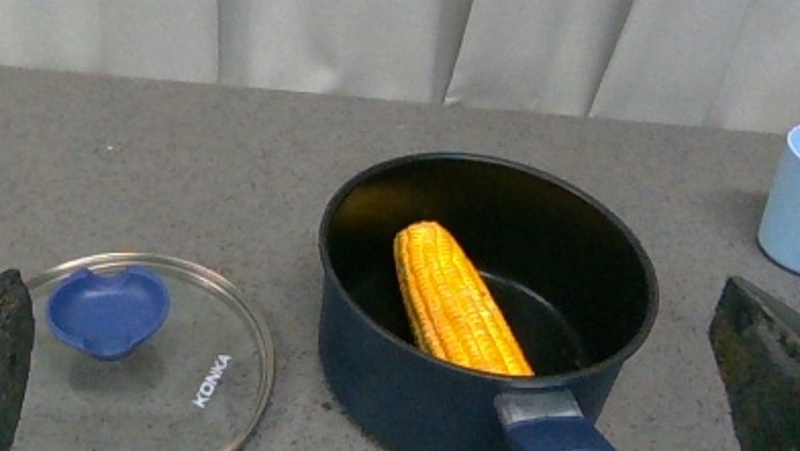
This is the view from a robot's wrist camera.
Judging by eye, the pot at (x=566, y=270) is 482 mm from the camera.
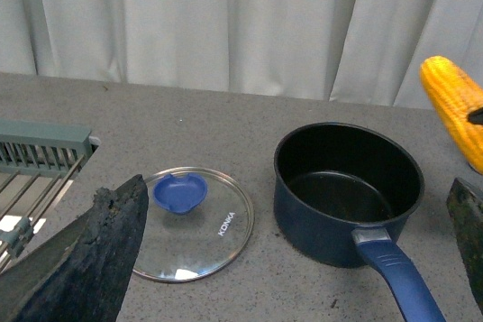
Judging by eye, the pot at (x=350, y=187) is 504 mm from the camera.
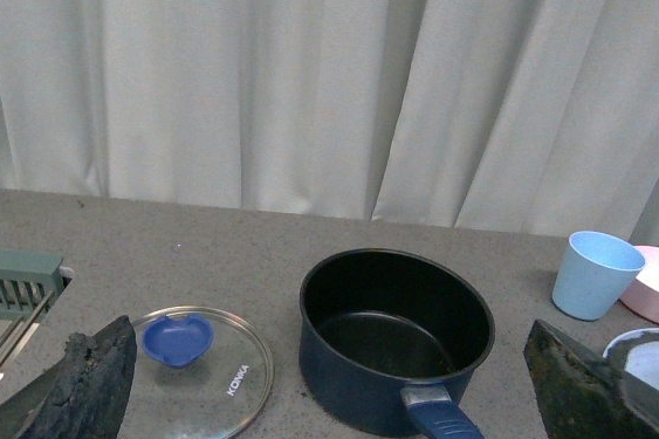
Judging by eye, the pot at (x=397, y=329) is 504 mm from the camera.
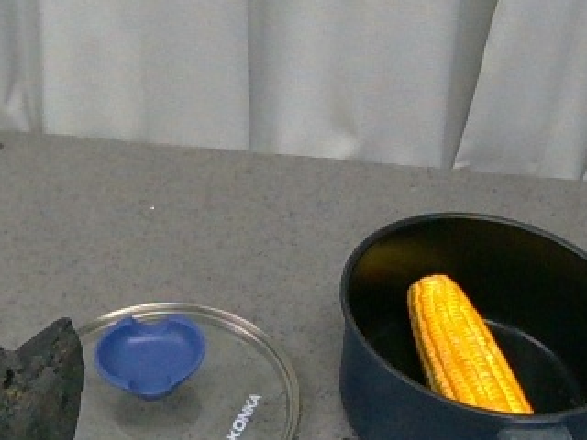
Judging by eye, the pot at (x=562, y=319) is 482 mm from the camera.
